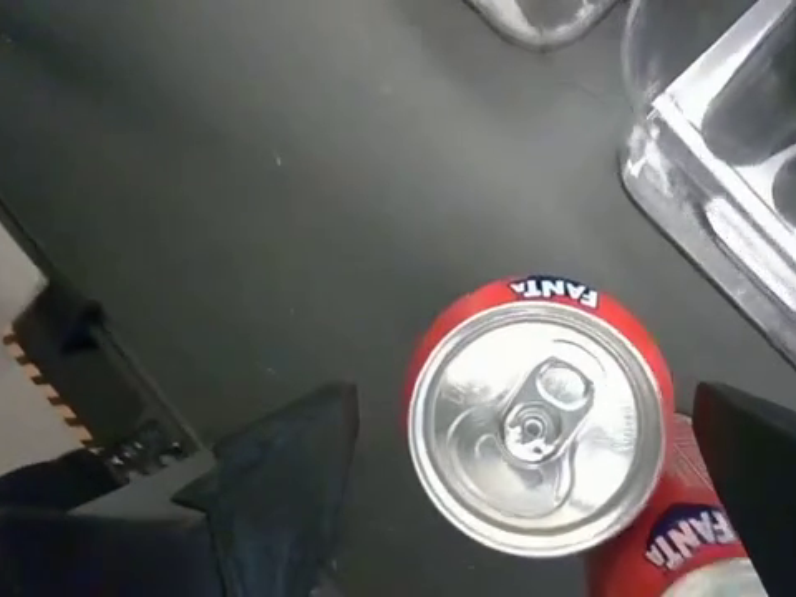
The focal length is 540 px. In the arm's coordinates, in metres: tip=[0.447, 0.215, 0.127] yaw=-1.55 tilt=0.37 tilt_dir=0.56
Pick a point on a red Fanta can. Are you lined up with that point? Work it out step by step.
Red Fanta can: at (536, 435)
Going straight down, the gripper lands at: (531, 386)
Gap right in the picture ≈ 0.001 m
Gap up in the picture ≈ -0.010 m
Picture right, in the arm's axes = (cos(yaw), sin(yaw)) = (cos(-1.55), sin(-1.55)) = (0.021, -1.000)
Picture up, in the arm's axes = (-sin(yaw), cos(yaw)) = (1.000, 0.021)
Move = gap right × picture right + gap up × picture up = 0.001 × (0.021, -1.000) + (-0.010) × (1.000, 0.021) = (-0.010, -0.001) m
New position = tip + move = (0.447, 0.215) + (-0.010, -0.001) = (0.437, 0.214) m
Length of the move = √((-0.010)² + (-0.001)²) = 0.010 m
Lined up (within 0.02 m)? 0.010 < 0.02, so yes
